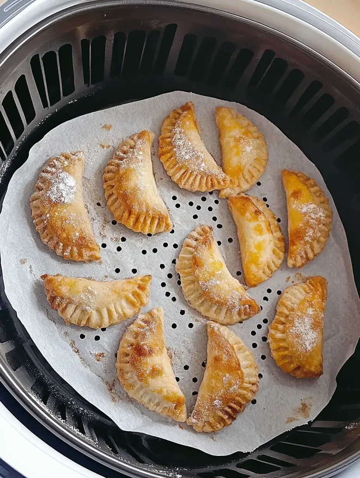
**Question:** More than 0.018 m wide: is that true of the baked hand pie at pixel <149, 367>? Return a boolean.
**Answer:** true

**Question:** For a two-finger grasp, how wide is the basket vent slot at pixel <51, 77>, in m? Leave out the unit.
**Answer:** 0.011

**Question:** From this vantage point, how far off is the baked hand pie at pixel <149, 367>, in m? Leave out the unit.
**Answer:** 0.532

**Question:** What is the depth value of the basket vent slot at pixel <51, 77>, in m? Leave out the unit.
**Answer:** 0.562

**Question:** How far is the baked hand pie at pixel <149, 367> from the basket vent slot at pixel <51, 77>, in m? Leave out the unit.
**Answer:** 0.250

